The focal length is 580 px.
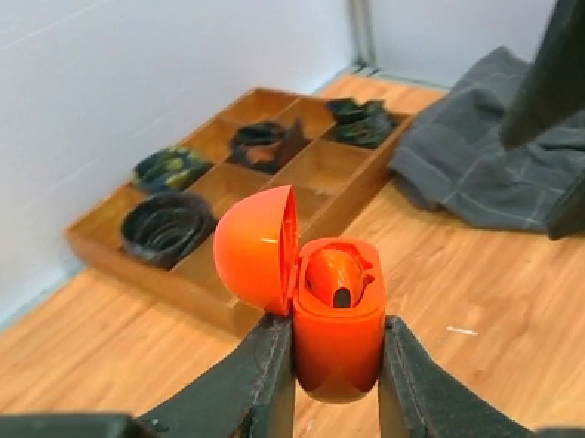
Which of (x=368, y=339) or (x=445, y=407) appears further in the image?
(x=368, y=339)

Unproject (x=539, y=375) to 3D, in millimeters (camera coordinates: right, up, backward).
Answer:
(199, -126, -444)

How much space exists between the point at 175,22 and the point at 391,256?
393 mm

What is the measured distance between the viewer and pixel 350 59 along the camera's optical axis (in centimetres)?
100.5

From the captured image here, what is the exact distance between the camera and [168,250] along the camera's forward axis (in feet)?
1.859

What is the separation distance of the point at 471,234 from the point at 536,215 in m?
0.068

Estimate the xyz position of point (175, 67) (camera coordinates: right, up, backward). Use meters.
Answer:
(-0.144, 0.188, -0.745)

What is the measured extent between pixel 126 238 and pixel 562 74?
457 millimetres

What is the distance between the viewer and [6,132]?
61.4cm

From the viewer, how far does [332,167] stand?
2.308 ft

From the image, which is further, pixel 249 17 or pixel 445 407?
pixel 249 17

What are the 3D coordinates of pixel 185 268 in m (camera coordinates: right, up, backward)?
(-0.104, -0.049, -0.579)

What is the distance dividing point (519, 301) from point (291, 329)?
1.437 feet

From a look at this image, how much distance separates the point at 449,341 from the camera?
49.1cm

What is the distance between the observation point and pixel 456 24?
0.862m

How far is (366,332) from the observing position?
0.117 metres

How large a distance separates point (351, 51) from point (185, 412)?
0.979m

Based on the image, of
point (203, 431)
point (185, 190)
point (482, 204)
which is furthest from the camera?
point (185, 190)

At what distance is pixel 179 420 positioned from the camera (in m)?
0.077

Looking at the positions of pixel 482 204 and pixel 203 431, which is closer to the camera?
pixel 203 431

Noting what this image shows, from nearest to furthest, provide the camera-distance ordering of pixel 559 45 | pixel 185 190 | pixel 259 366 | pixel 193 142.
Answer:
1. pixel 259 366
2. pixel 559 45
3. pixel 185 190
4. pixel 193 142

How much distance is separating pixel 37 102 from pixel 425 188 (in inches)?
16.34

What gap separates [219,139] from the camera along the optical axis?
79.7 centimetres
